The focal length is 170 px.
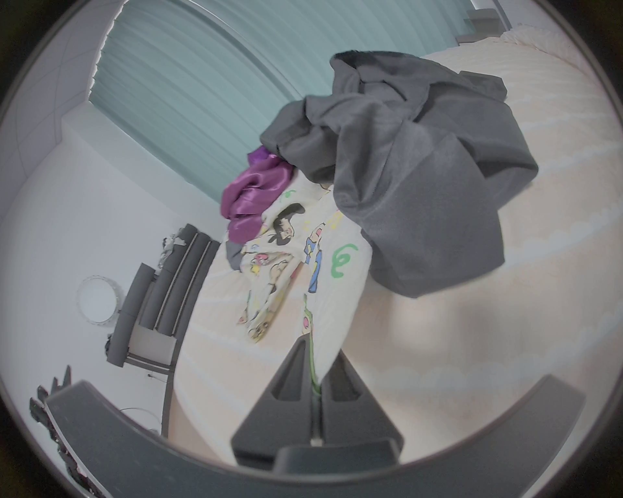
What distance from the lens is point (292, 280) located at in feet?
0.652

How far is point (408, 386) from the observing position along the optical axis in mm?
75

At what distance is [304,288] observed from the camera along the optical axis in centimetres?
18.5

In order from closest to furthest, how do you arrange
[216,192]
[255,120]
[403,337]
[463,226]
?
[463,226] < [403,337] < [255,120] < [216,192]

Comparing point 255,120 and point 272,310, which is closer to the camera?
point 272,310

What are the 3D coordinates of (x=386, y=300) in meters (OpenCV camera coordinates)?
(0.059, 0.040, 0.121)

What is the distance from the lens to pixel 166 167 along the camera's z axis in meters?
1.465

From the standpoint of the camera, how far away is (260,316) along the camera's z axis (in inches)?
7.01

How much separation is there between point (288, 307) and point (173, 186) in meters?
2.212

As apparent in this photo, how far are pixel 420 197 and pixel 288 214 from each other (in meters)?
0.146

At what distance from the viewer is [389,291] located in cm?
12.3

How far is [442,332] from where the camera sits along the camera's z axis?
8.2 cm

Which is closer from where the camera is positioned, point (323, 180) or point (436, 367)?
point (436, 367)

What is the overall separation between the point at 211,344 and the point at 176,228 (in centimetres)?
208.3

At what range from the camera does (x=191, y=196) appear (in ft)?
5.598

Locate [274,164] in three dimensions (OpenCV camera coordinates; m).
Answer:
(-0.044, -0.100, 0.183)

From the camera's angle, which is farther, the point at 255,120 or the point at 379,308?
the point at 255,120

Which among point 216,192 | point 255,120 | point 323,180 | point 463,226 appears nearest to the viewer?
point 463,226

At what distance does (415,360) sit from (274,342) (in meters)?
0.139

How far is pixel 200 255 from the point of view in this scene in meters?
1.674

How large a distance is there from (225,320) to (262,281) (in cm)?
12.7

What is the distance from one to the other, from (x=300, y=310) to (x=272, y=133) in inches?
7.88

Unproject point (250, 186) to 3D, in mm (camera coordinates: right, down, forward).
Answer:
(-72, -73, 184)
